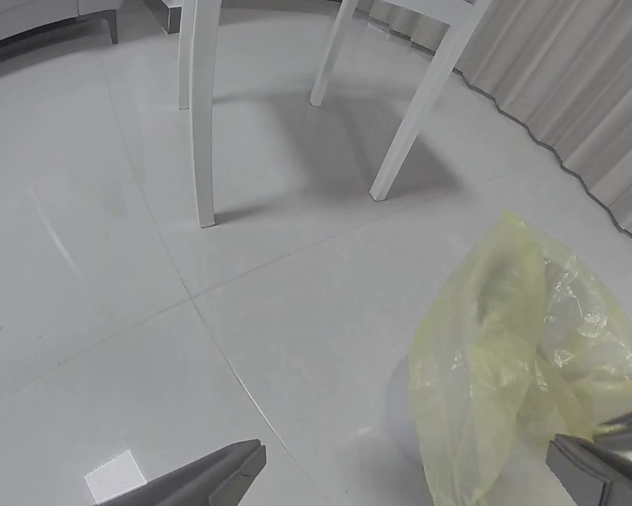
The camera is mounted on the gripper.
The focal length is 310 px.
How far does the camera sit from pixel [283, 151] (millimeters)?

approx. 668 millimeters

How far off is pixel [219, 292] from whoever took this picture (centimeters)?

approx. 44.4 centimeters

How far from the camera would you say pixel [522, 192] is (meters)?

approx. 0.844 meters

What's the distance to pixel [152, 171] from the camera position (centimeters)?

approx. 56.1 centimeters

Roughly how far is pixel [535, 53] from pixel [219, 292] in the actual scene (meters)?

approx. 1.558 meters

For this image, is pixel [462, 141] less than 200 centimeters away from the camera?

yes

